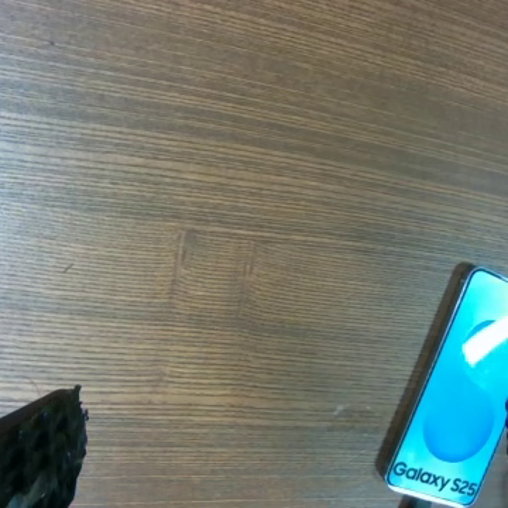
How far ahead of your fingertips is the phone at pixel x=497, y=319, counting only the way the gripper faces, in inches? Along the gripper's pointing direction, the phone at pixel x=497, y=319 lies ahead of the fingertips by 6.7 in.
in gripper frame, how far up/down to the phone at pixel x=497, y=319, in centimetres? For the arm to point straight at the phone at pixel x=497, y=319, its up/down shift in the gripper's frame is 9.0 cm down.
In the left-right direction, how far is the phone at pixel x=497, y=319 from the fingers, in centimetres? To be in line with the phone at pixel x=497, y=319, the fingertips should slide 12.1 cm to the right.
